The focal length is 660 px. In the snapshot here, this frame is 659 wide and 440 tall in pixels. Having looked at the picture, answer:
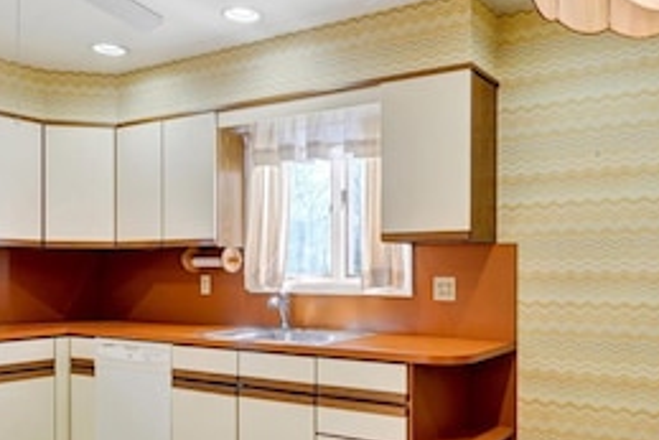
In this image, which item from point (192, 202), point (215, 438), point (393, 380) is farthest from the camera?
point (192, 202)

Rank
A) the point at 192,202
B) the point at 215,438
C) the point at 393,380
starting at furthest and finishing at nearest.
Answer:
the point at 192,202 → the point at 215,438 → the point at 393,380

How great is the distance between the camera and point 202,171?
3.97 meters

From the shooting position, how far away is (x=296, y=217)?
3.81 metres

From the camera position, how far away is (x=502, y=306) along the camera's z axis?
311 centimetres

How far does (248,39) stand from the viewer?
12.4 ft

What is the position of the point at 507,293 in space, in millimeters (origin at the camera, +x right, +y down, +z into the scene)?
(869, 365, 3097)

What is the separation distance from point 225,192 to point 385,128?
1185mm

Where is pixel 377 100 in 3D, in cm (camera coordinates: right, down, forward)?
(26, -57, 331)

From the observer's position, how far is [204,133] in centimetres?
397

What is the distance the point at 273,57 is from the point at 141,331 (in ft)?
5.59

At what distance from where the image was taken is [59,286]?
15.4 feet

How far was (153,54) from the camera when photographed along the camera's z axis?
4092 mm

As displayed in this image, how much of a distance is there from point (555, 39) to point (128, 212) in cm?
272

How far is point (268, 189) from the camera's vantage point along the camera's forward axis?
3.89 meters

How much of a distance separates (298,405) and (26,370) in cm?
172

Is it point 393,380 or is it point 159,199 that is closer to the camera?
point 393,380

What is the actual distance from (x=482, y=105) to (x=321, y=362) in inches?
54.8

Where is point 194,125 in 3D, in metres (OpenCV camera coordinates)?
(-0.76, -0.52, 4.02)

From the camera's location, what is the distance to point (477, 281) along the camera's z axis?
3190 mm

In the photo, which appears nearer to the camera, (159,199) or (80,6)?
(80,6)

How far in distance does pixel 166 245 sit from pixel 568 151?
243 centimetres
